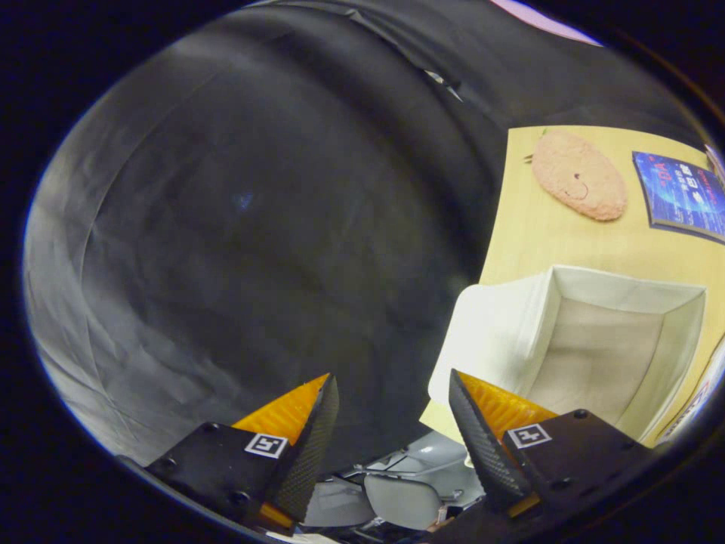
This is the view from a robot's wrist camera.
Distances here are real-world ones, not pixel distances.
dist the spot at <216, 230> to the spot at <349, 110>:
295 millimetres
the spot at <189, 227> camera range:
263 millimetres
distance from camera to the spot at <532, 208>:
393 millimetres
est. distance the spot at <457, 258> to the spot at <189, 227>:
515 millimetres
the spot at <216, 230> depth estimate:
286 millimetres
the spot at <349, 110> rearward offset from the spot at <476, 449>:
260 millimetres
